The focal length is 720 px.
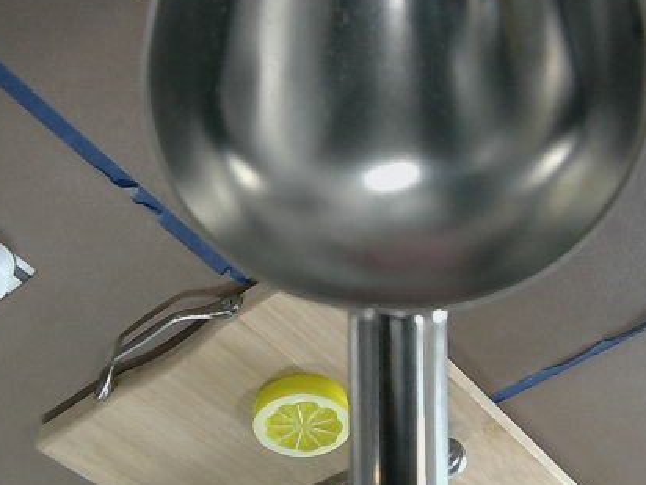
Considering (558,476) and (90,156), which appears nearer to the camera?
(90,156)

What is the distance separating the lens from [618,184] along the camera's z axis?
0.11 metres

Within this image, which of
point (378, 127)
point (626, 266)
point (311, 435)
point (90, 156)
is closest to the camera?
point (378, 127)

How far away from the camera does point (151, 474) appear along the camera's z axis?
0.49 meters

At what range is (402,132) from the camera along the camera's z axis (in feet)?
0.32

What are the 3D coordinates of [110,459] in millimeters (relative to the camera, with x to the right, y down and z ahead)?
(-138, 140, 482)

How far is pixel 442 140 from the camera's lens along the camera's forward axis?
0.10m

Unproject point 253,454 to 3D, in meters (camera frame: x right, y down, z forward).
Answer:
(-0.046, 0.139, 0.487)

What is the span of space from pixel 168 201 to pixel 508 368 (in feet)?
0.79

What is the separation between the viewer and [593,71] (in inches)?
4.14

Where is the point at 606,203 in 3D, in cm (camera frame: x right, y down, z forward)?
(4.5, -0.6, 11.4)

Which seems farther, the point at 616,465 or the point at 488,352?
the point at 616,465

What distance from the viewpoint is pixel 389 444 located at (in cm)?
10.3

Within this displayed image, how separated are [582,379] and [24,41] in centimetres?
38.7

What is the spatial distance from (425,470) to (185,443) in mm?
400

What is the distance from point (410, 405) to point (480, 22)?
2.12 inches

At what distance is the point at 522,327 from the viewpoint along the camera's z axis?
448 mm

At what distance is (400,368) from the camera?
103 mm

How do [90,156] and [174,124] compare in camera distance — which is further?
[90,156]

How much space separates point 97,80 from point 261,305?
0.15 metres

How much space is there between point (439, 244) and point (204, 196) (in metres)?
0.04

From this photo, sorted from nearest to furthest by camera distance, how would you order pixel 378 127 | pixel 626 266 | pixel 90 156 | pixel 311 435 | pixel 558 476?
pixel 378 127, pixel 90 156, pixel 626 266, pixel 311 435, pixel 558 476

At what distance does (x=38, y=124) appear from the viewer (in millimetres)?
352
